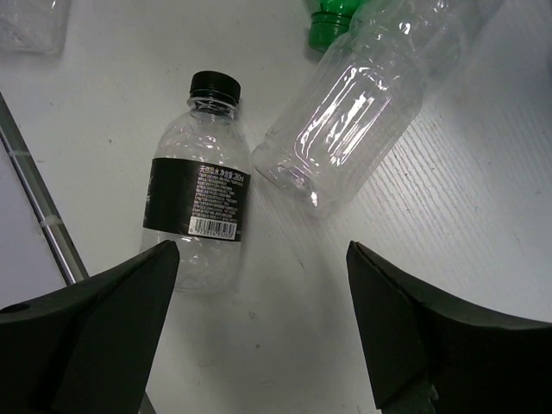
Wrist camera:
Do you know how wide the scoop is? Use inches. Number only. no scoop in view
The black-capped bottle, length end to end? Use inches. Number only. 5.3
